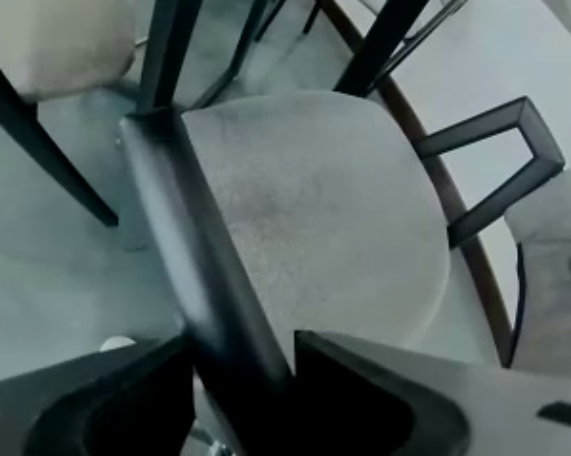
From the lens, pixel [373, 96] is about 1276 millimetres away.
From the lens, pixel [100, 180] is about 606 millimetres away.
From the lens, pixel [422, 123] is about 1197 millimetres away.
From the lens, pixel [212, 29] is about 939 millimetres away.
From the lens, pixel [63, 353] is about 477 millimetres away.
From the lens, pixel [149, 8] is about 825 millimetres away.
